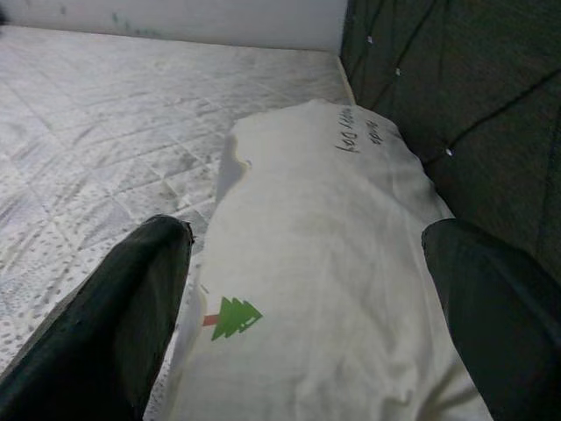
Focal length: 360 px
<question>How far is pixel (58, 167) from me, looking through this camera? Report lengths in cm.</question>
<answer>69.3 cm</answer>
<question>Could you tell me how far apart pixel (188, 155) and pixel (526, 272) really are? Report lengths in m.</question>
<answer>0.743 m</answer>
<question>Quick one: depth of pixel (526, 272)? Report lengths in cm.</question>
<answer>7.0 cm</answer>
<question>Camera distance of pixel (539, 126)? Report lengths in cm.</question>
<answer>32.5 cm</answer>
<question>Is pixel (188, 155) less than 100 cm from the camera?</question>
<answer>Yes</answer>
